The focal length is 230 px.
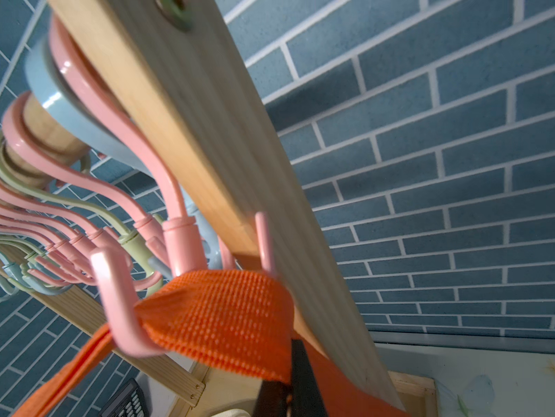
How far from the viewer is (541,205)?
0.265 meters

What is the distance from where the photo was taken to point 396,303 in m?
0.453

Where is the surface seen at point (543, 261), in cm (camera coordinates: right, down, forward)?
(35.8, 6.7, 30.3)

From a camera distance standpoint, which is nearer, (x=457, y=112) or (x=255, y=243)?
(x=255, y=243)

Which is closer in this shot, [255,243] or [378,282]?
[255,243]

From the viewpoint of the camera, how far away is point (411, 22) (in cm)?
21.4

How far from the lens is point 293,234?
0.352 feet

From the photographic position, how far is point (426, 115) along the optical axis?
0.834 ft

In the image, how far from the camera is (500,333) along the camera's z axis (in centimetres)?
40.4

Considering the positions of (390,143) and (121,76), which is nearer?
(121,76)

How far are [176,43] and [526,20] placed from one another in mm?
280

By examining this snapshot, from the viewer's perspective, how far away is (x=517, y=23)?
0.634 feet

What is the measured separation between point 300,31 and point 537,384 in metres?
0.575

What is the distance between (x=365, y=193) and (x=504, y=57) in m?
0.179

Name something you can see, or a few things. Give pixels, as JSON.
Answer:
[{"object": "pink hook", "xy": [119, 288]}]

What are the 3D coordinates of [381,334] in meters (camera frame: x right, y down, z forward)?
(0.237, 0.266, 0.516)

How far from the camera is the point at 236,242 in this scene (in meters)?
0.087

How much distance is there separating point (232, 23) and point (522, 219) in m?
0.402
